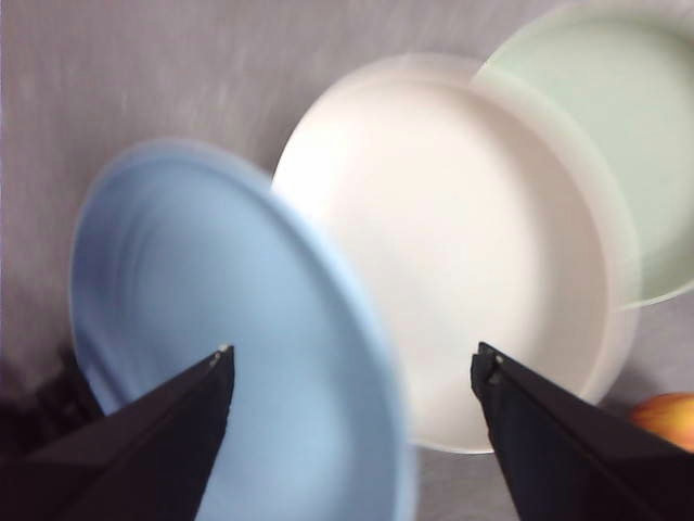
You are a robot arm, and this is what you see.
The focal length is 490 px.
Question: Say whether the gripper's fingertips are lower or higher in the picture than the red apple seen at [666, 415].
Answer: higher

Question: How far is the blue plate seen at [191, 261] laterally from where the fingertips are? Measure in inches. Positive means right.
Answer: -2.7

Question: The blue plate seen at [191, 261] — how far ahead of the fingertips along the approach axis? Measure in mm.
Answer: 77

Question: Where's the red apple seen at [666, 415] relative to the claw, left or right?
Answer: right

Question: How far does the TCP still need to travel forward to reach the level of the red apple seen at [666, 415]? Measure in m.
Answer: 0.144

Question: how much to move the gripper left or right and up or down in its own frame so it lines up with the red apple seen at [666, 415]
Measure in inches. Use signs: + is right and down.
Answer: (7.8, 5.1)

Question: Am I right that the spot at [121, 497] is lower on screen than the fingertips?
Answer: yes

